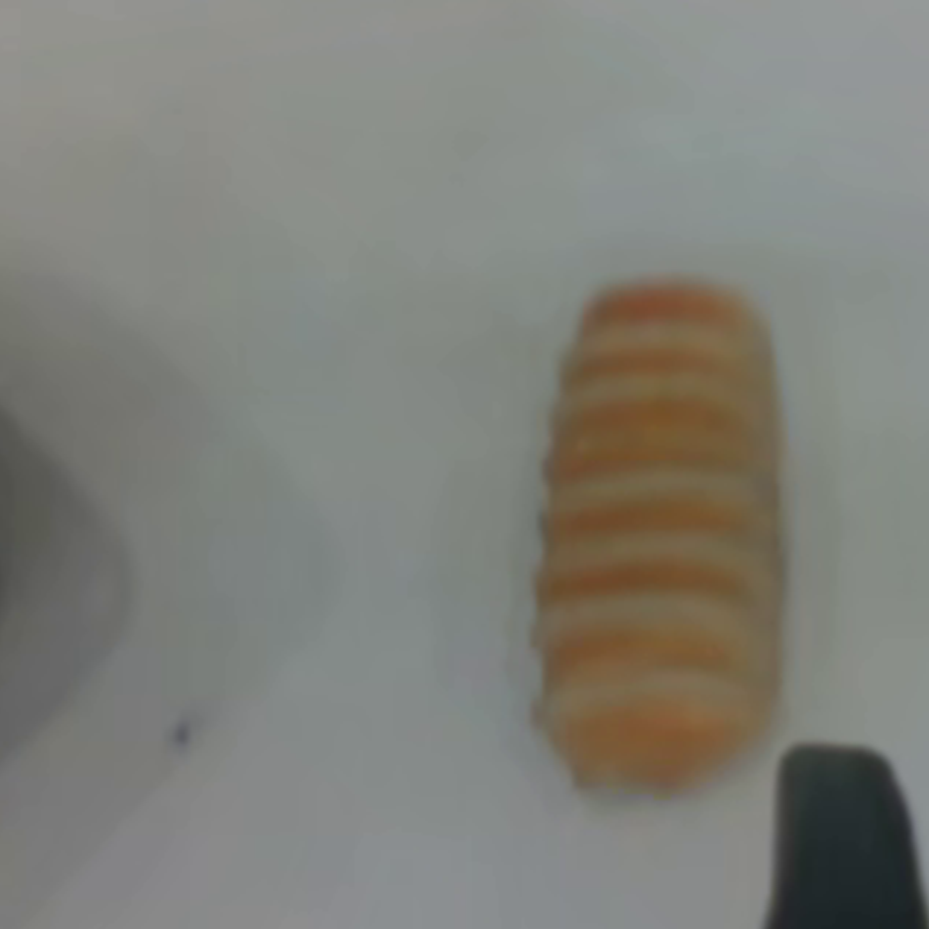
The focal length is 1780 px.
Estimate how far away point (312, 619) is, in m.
0.51
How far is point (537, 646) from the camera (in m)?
0.46
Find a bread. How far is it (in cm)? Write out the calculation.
Pixel: (663, 567)
Endpoints: (546, 534), (778, 534)
Size in the image = 778 - 546 = 232 px
Physical size ≈ 6.0 cm
Distance = focal length * physical size / size in the image = 1780 * 6.0 / 232 = 46.0 cm
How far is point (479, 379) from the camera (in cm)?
53.6
